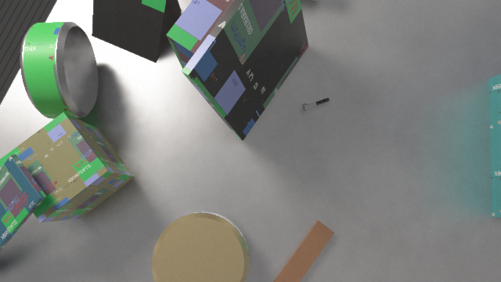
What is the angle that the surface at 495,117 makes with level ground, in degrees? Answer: 78°
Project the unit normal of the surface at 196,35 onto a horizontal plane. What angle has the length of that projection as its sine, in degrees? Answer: 0°
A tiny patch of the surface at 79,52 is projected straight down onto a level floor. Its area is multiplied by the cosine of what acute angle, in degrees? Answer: 90°
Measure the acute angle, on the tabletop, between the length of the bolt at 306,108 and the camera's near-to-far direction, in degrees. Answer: 67°
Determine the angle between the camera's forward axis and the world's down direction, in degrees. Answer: 8°
